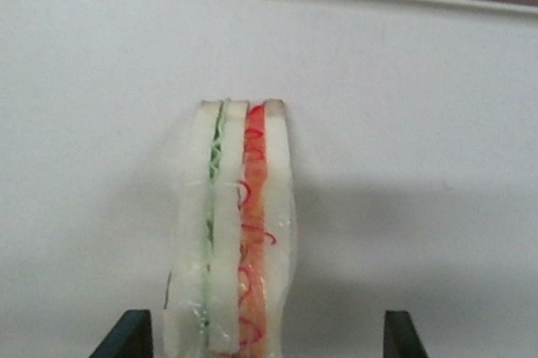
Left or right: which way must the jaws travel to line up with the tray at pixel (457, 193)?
right

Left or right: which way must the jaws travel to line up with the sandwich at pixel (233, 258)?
left

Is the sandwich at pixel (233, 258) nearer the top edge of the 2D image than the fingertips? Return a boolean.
true

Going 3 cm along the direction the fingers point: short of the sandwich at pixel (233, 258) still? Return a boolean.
true

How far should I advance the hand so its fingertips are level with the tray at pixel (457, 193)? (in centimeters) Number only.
15

